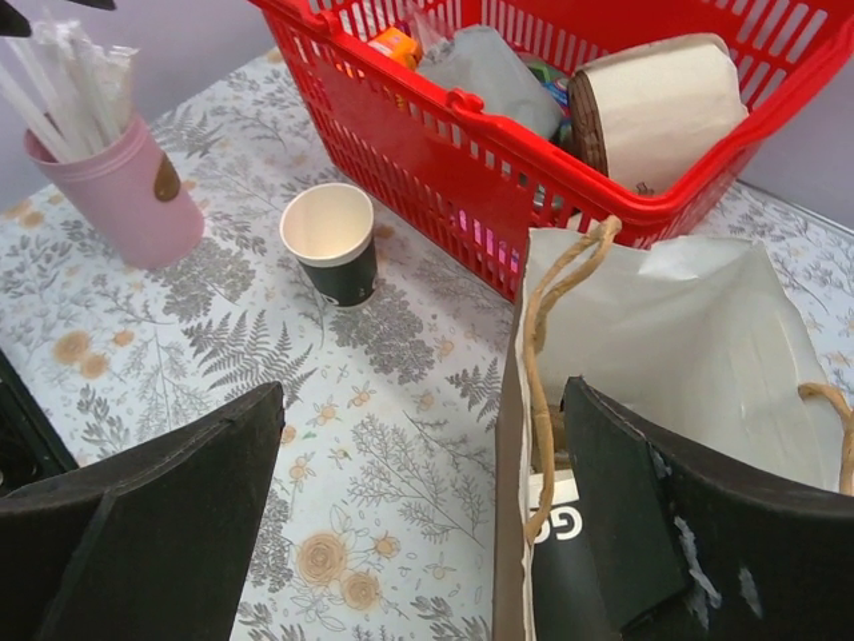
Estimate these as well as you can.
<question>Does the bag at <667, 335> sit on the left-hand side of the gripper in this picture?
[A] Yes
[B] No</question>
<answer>[B]</answer>
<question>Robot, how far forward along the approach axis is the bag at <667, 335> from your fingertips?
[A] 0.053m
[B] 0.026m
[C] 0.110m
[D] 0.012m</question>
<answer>[C]</answer>
